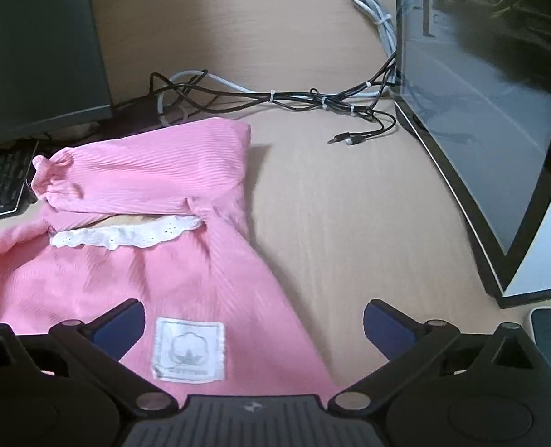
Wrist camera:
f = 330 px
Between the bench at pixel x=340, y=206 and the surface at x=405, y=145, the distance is 6.1 in.
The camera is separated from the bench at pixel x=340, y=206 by 12.8 in.
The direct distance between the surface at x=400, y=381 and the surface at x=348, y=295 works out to 7.4 in.
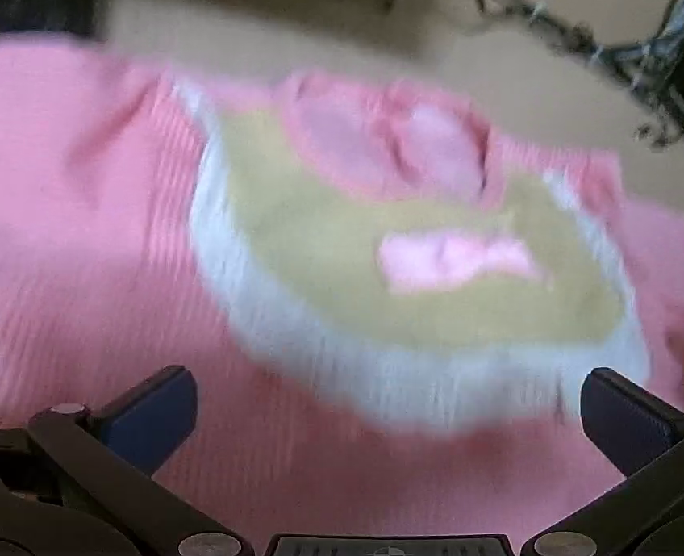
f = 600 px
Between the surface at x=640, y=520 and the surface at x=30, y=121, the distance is 7.8 in.
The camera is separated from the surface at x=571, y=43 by 19.6 in.
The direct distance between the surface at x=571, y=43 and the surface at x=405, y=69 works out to 9.4 in.
